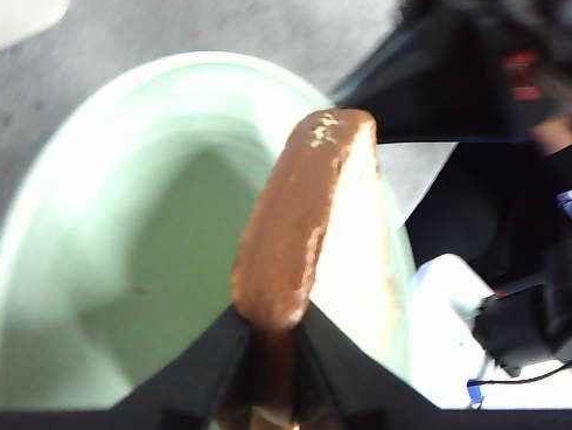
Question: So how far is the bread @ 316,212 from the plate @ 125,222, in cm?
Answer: 12.2 centimeters

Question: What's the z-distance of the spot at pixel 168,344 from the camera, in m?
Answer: 0.213 meters

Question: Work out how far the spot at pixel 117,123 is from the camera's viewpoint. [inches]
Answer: 8.1 inches

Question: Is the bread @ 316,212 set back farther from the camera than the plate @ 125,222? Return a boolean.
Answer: false

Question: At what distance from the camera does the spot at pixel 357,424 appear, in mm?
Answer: 72 millimeters

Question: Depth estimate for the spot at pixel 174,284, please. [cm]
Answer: 22.0 centimeters

